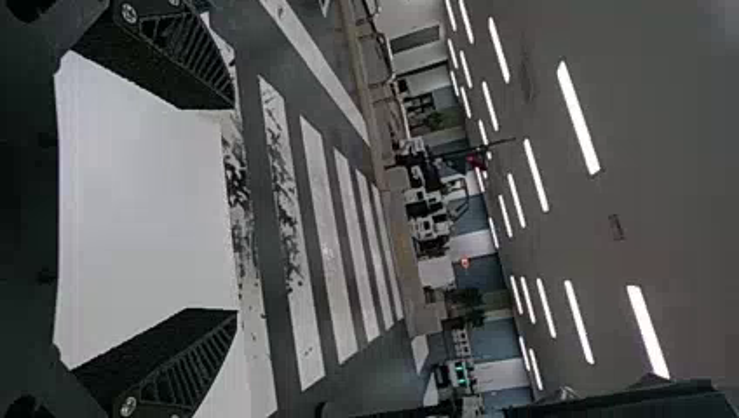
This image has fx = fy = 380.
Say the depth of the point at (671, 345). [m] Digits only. 3.18
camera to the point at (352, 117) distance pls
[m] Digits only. 6.02
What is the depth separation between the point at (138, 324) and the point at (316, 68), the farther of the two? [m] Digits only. 4.08
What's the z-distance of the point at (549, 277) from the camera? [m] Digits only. 7.22
